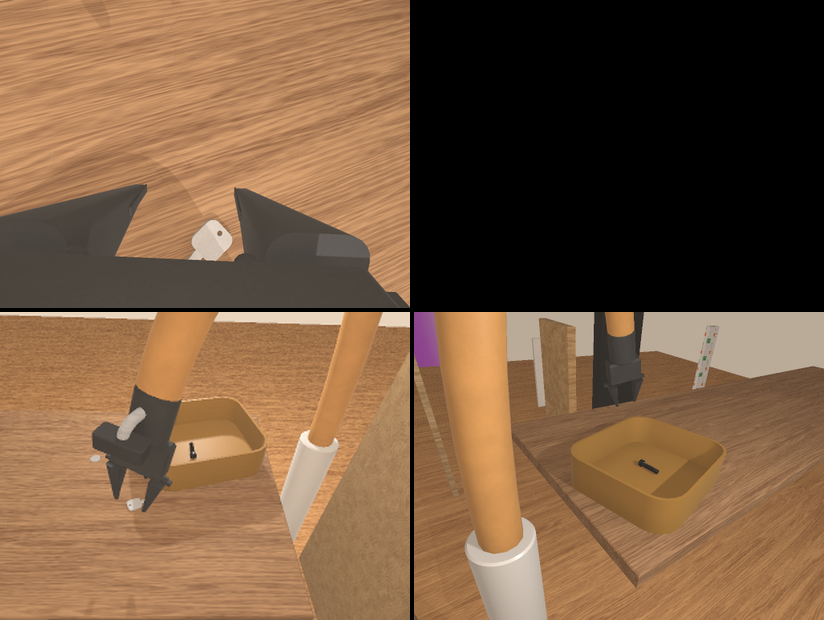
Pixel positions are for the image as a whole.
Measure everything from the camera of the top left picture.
What is the distance between the camera and the key near (210, 241) in mm?
~190 mm
Along the optical axis, what's the offset from the spot at (33, 35) to the spot at (291, 3) in mm?
~41 mm
Is the spot at (198, 146) less than 80 mm away from where the picture was taken? True or false?
false
